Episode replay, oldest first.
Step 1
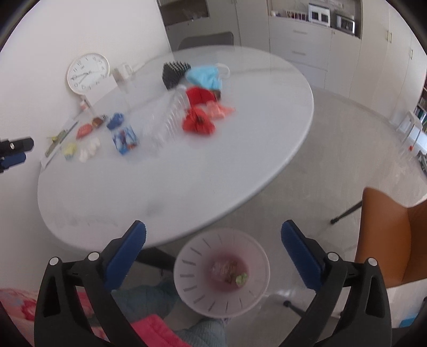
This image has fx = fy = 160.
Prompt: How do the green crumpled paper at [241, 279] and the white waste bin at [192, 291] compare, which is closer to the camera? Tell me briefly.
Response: The white waste bin, by the look of it.

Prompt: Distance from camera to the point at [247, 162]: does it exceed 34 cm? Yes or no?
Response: No.

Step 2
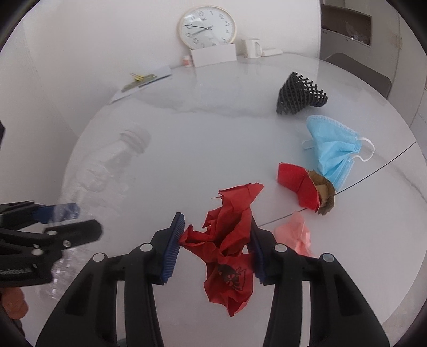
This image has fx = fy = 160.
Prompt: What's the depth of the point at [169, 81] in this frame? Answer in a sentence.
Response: The camera is 54.0 cm from the point at [169, 81].

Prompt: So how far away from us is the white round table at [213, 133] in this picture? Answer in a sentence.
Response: I'd estimate 30.4 cm.

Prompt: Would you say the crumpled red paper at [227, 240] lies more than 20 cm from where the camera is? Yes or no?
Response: No.

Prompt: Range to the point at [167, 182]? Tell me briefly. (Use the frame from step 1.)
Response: 27.6 cm.

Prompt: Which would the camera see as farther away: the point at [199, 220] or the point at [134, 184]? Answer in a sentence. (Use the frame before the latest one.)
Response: The farther one is the point at [134, 184].

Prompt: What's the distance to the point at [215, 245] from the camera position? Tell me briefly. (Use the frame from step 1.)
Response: Somewhere near 52.5 cm.

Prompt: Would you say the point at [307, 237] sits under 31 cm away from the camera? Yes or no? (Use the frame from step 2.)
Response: Yes.

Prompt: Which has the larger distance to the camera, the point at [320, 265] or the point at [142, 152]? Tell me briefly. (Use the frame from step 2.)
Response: The point at [142, 152].

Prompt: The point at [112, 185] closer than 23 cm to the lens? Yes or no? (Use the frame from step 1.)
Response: No.

